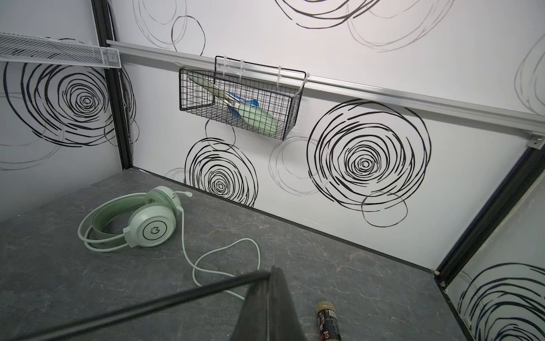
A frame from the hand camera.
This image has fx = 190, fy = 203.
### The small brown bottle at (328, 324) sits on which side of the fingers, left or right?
right

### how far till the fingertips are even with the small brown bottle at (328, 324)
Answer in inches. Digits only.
5.2

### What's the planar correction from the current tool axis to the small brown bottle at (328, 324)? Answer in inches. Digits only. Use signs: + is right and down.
(4.7, 12.5)

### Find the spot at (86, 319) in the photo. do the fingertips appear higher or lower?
higher

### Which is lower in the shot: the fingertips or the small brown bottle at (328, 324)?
the small brown bottle at (328, 324)

